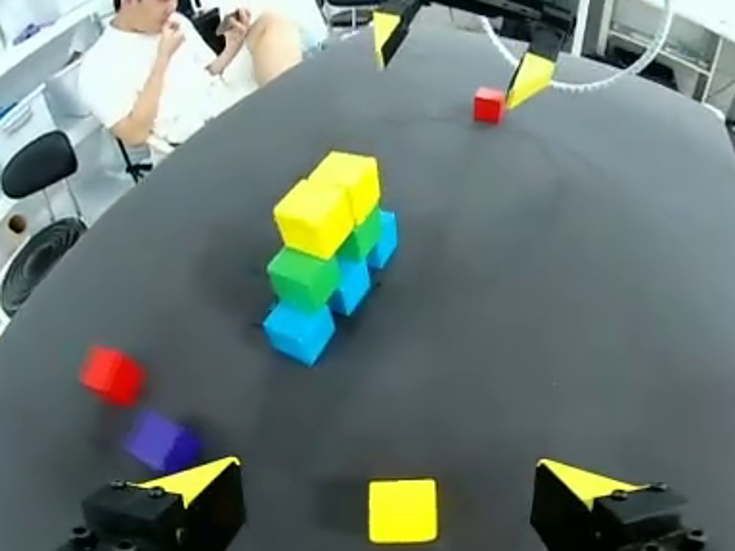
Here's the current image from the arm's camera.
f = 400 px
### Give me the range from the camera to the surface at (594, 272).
It's roughly 11.0 in from the lens.

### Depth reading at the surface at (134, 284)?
Around 12.8 in.

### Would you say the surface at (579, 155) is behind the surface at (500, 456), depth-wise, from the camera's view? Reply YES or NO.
YES

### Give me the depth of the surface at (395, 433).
It's roughly 8.7 in from the lens.

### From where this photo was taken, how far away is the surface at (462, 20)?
About 98.3 in from the camera.

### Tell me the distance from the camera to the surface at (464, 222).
Maybe 12.7 in.

